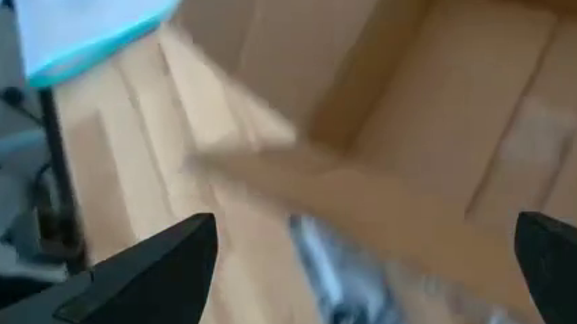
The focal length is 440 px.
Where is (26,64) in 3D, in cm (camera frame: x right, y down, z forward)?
(-30.3, -11.4, 54.1)

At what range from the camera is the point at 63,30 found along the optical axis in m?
0.543

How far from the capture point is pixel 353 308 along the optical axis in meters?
0.325

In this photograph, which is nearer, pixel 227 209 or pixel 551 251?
pixel 551 251

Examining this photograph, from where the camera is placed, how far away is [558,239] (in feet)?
0.279

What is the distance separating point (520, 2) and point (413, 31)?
0.094m

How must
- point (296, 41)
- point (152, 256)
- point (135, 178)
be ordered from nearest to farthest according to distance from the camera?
point (152, 256) → point (296, 41) → point (135, 178)

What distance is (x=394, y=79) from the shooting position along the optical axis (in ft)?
1.225

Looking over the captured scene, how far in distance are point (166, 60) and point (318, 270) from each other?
0.915 feet

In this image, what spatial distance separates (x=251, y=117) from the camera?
419 mm

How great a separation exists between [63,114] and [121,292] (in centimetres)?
49.1

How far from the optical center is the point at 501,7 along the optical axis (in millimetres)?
361

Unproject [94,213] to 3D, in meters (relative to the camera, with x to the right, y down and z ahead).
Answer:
(-0.187, 0.050, 0.448)

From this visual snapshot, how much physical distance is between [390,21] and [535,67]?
0.125 meters

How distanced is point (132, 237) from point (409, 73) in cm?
29.4

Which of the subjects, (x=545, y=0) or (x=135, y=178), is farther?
(x=135, y=178)

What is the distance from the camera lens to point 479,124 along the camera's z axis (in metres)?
0.340

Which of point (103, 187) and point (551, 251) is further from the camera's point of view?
point (103, 187)

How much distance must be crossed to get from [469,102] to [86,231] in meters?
0.375

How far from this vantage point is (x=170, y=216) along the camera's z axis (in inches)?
16.44

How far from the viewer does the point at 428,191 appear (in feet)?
1.110

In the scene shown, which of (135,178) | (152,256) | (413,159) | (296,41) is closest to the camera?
(152,256)

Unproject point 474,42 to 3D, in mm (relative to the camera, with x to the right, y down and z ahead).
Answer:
(160, -102, 361)
